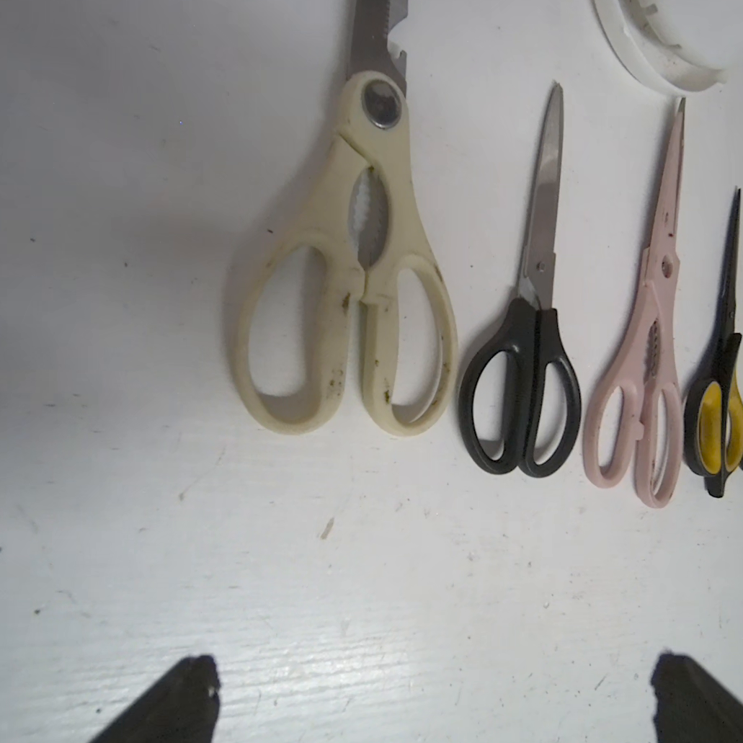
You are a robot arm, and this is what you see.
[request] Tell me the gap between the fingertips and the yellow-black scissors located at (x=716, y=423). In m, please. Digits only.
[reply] 0.265
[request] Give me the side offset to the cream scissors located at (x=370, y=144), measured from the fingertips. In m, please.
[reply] 0.024 left
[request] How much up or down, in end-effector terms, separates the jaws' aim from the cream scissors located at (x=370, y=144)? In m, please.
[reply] 0.086 up
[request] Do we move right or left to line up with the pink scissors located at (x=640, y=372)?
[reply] right
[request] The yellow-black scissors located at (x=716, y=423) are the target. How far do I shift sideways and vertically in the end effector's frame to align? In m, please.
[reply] 0.170 right and 0.057 down
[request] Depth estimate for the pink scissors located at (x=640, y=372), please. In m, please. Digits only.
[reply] 0.260
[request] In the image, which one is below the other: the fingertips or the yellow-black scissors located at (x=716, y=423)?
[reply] the fingertips
